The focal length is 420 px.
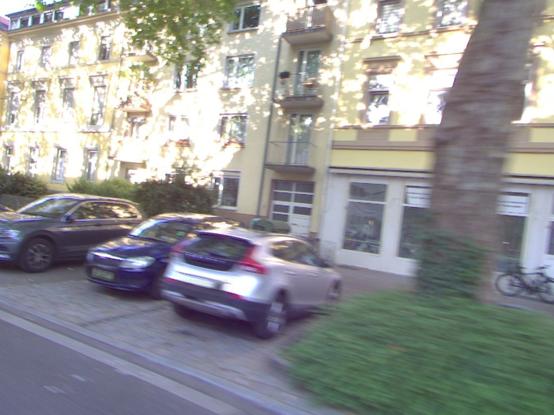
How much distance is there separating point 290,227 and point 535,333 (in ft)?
48.3

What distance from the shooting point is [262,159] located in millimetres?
19761

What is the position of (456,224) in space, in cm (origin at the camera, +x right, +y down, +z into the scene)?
(219, 20, 523)

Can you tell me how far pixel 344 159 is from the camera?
17.8 m

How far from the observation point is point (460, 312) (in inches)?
181

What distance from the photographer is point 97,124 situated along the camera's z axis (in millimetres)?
26053

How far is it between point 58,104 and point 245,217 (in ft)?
55.1

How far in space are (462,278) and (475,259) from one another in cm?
27

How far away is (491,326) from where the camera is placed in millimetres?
4031

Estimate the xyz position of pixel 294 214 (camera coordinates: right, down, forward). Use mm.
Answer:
(804, 323, 18988)

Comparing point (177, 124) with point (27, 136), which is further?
point (27, 136)

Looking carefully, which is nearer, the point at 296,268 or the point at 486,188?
the point at 486,188

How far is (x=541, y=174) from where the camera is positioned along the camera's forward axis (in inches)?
565

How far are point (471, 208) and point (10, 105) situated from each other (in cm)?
3462

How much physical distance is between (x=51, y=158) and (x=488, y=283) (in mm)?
28781

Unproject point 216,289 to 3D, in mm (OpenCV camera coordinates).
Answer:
(-800, 1047, 5539)

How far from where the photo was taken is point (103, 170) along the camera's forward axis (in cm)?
2506

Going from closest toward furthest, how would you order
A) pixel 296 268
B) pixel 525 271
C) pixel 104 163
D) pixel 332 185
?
pixel 296 268, pixel 525 271, pixel 332 185, pixel 104 163

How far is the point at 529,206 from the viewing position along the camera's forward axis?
14.4m

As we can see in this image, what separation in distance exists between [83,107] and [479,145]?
26.6m

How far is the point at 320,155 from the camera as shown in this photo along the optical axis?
723 inches

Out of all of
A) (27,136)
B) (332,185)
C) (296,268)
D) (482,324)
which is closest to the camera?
(482,324)

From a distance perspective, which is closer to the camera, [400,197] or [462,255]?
[462,255]
